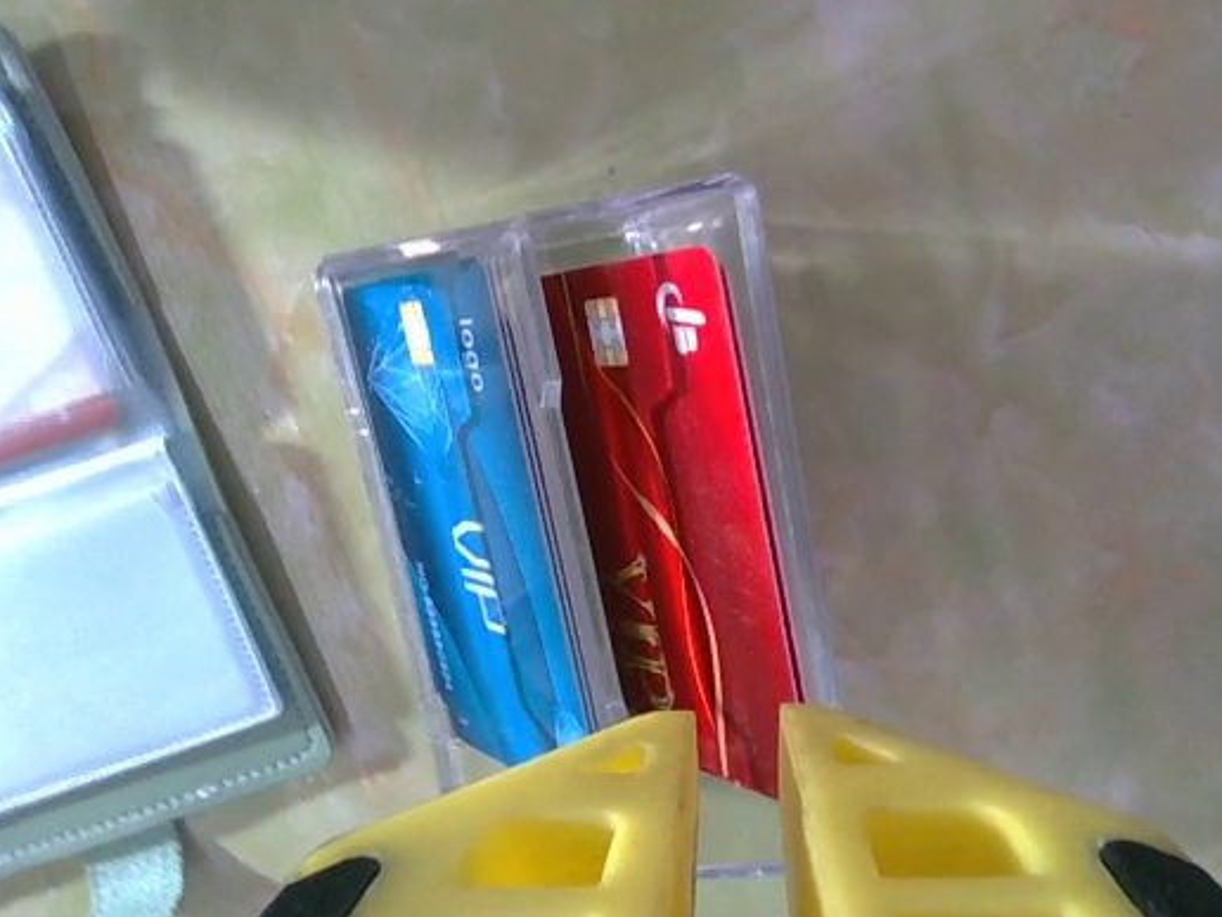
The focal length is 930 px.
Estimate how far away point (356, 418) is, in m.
0.187
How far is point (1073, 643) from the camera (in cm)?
20.0
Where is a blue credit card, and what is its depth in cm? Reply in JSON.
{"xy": [439, 377], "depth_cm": 15.4}
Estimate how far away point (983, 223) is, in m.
0.186
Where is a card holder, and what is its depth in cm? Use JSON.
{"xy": [138, 695], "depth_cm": 18.7}
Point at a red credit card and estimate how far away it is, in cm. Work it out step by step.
Position in the image: (645, 330)
Opposite edges: (630, 258), (722, 776)
Apparent size = √((722 − 630)² + (776 − 258)²) = 526 px
True size ≈ 8.5 cm
Depth = focal length × true size / apparent size = 930 × 8.5 / 526 = 15.0 cm
